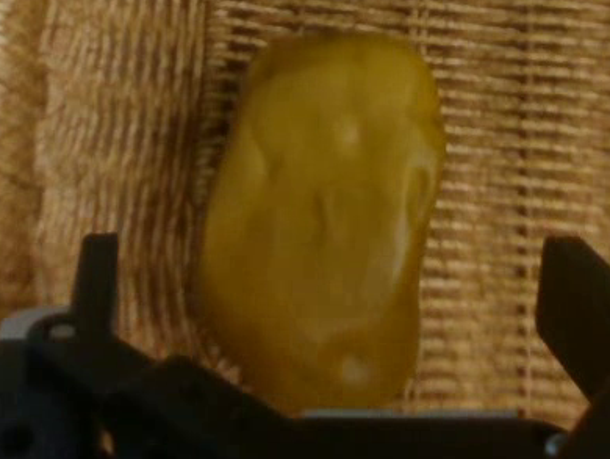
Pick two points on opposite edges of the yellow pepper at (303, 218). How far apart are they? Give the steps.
True size ≈ 5.0 cm
Edges: (205, 205), (426, 236)
Size in the image = √((426 - 205)² + (236 - 205)²) = 223 px
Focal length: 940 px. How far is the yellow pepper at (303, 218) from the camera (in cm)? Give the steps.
Distance from the camera = focal length × true size / size in the image = 940 × 5.0 / 223 = 21.1 cm
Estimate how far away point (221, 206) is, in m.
0.219
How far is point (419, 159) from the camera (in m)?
0.212
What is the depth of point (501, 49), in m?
0.254
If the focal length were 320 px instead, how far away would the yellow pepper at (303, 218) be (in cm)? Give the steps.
Distance from the camera = focal length × true size / size in the image = 320 × 5.0 / 223 = 7.2 cm
